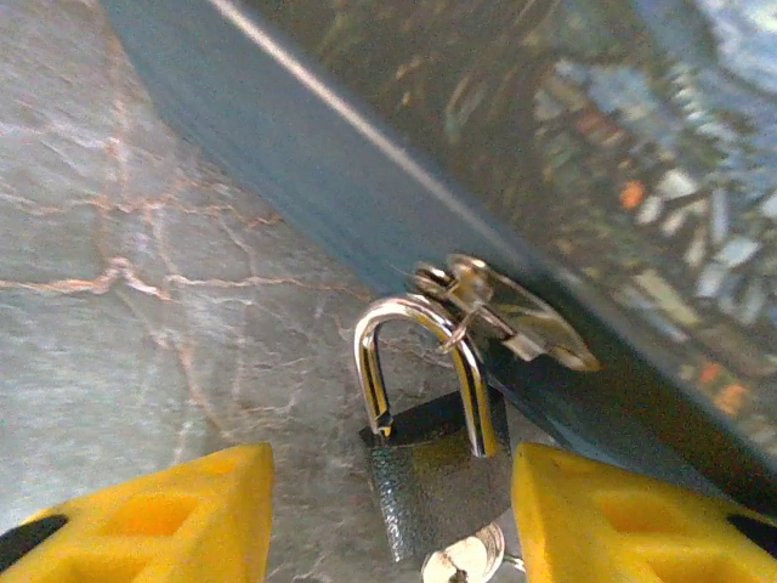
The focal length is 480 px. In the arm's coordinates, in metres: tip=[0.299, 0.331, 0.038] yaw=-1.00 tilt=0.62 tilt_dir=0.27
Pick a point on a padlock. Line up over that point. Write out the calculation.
Padlock: pixel (440, 492)
Going straight down, the gripper lands at: (395, 466)
Gap right in the image ≈ 0.011 m
Gap up in the image ≈ -0.006 m
Image right, in the arm's axes = (cos(yaw), sin(yaw)) = (cos(-1.00), sin(-1.00)) = (0.540, -0.841)
Image up, in the arm's axes = (-sin(yaw), cos(yaw)) = (0.841, 0.540)
Move = gap right · image right + gap up · image up = 0.011 · (0.540, -0.841) + (-0.006) · (0.841, 0.540) = (0.001, -0.012) m
Goal = tip + move = (0.299, 0.331) + (0.001, -0.012) = (0.300, 0.319) m
Distance to move = √(0.001² + (-0.012)²) = 0.012 m
Lined up to begin with (within 0.02 m)? 0.012 < 0.02, so yes
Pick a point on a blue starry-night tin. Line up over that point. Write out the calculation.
Blue starry-night tin: pixel (510, 158)
Going straight down, the gripper lands at: (395, 466)
Gap right in the image ≈ 0.002 m
Gap up in the image ≈ 0.042 m
Image right, in the arm's axes = (cos(yaw), sin(yaw)) = (cos(-1.00), sin(-1.00)) = (0.540, -0.841)
Image up, in the arm's axes = (-sin(yaw), cos(yaw)) = (0.841, 0.540)
Move = gap right · image right + gap up · image up = 0.002 · (0.540, -0.841) + 0.042 · (0.841, 0.540) = (0.036, 0.021) m
Goal = tip + move = (0.299, 0.331) + (0.036, 0.021) = (0.335, 0.352) m
Distance to move = √(0.036² + 0.021²) = 0.042 m
Lined up to begin with (within 0.02 m)? 0.042 ≥ 0.02, so no
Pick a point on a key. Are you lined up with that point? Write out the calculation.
Key: pixel (465, 561)
Going straight down, the gripper lands at: (395, 466)
Gap right in the image ≈ 0.022 m
Gap up in the image ≈ -0.027 m
Image right, in the arm's axes = (cos(yaw), sin(yaw)) = (cos(-1.00), sin(-1.00)) = (0.540, -0.841)
Image up, in the arm's axes = (-sin(yaw), cos(yaw)) = (0.841, 0.540)
Move = gap right · image right + gap up · image up = 0.022 · (0.540, -0.841) + (-0.027) · (0.841, 0.540) = (-0.011, -0.033) m
Goal = tip + move = (0.299, 0.331) + (-0.011, -0.033) = (0.288, 0.298) m
Distance to move = √((-0.011)² + (-0.033)²) = 0.035 m
Lined up (within 0.02 m)? 0.035 ≥ 0.02, so no
